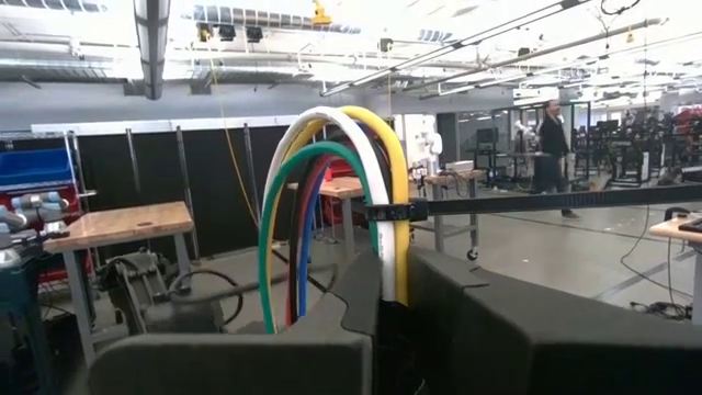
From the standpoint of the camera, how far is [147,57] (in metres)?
3.337

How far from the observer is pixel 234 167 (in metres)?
4.639

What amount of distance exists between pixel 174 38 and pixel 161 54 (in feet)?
3.609

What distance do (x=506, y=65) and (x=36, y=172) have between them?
6.162m

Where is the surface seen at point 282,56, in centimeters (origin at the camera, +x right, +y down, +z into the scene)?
(-98.9, -202.2, 499.0)

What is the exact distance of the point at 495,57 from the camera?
552.4 centimetres

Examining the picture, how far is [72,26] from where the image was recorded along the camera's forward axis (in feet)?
11.597

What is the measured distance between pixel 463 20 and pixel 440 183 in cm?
251.8

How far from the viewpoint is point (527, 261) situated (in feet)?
11.986

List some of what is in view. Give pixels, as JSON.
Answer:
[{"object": "ziptie", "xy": [495, 202]}]

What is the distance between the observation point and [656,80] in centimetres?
510.7

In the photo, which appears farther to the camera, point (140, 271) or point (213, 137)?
point (213, 137)

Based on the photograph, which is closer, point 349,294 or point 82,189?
point 349,294

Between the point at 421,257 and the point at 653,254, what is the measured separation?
462.7 centimetres

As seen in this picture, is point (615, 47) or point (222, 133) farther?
point (615, 47)

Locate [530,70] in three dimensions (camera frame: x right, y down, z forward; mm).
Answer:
(2799, -2027, 5534)

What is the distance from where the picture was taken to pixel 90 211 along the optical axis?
378.5cm

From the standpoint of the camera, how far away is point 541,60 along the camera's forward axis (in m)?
5.497
